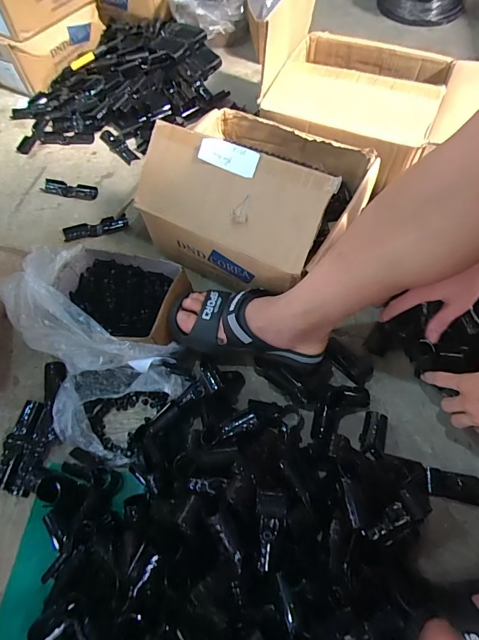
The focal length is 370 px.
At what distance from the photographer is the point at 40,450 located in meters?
0.565

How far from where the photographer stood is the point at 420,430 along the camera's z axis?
555 millimetres

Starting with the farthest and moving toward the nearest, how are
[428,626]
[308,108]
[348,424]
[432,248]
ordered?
[308,108], [348,424], [428,626], [432,248]

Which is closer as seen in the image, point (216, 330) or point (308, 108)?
point (216, 330)

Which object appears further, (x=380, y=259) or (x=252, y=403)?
(x=252, y=403)

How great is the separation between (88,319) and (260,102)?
1.687ft

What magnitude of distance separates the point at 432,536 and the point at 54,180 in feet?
3.094

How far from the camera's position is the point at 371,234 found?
1.258ft

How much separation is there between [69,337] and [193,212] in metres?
0.266

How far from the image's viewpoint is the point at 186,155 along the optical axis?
22.41 inches

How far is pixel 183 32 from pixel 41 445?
102.1 cm

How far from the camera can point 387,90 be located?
68.8 cm

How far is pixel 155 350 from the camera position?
1.817 feet

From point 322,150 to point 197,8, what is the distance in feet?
1.978

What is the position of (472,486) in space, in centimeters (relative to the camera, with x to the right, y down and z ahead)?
(31.8, 22.7, 50.8)

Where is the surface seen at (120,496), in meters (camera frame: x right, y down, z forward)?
(-0.172, 0.254, 0.535)

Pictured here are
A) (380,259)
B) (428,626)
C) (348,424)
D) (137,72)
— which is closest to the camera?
(380,259)

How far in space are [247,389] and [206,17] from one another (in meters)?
0.958

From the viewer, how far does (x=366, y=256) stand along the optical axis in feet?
1.294

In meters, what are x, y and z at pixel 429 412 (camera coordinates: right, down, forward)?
(0.290, 0.142, 0.567)

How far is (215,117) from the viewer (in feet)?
2.321

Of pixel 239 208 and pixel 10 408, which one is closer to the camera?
pixel 239 208

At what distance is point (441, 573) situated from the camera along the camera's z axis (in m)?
0.465
